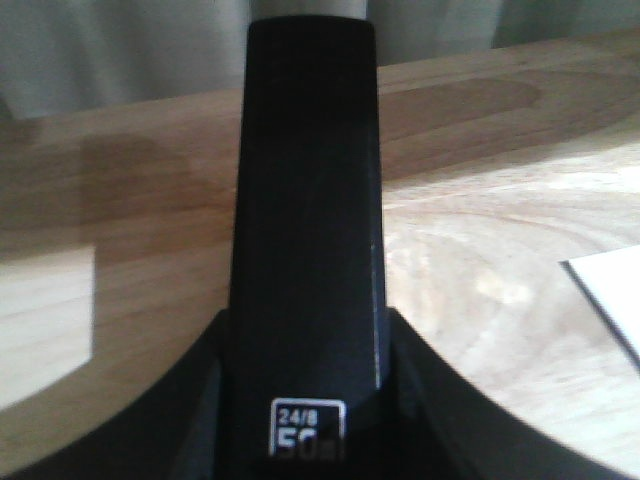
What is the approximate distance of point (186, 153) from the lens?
25.1 cm

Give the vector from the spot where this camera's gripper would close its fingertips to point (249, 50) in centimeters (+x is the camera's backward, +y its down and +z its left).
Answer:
(-0.5, -7.3, 1.5)

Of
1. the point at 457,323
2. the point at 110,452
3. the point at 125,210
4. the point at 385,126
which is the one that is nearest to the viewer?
the point at 110,452

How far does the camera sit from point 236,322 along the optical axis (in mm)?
98

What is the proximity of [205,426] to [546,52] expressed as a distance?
307 mm

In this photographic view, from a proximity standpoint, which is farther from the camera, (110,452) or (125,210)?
(125,210)

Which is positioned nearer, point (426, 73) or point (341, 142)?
point (341, 142)

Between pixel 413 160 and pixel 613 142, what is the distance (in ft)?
0.331

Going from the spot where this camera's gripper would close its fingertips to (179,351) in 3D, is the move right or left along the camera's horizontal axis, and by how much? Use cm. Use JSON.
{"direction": "left", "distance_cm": 4.6}

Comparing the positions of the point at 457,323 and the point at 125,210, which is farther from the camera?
the point at 125,210

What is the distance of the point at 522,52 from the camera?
0.996 ft

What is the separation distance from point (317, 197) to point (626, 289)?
147mm

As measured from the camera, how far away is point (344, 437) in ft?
0.293

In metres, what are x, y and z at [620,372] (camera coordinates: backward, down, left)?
(-0.169, 0.053, -0.107)

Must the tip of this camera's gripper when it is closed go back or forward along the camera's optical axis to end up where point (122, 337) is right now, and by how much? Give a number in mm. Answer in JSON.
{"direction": "forward", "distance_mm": 63}

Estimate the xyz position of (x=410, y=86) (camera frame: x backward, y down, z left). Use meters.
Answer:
(-0.283, -0.076, -0.059)

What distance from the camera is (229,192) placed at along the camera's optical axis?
0.760 feet

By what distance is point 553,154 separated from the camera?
0.793 ft

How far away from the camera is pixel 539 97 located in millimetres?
273

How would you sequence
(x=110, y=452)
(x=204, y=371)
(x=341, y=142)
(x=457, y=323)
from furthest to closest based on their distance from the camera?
1. (x=457, y=323)
2. (x=341, y=142)
3. (x=204, y=371)
4. (x=110, y=452)

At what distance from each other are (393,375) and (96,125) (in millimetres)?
226

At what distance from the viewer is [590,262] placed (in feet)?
0.648

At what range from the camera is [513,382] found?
0.168 metres

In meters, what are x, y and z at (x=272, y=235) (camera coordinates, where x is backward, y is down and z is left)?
(-0.106, 0.004, 0.007)

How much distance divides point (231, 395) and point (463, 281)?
12.8 cm

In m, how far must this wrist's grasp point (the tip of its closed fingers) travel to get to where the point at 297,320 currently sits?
0.025

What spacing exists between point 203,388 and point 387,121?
0.673 ft
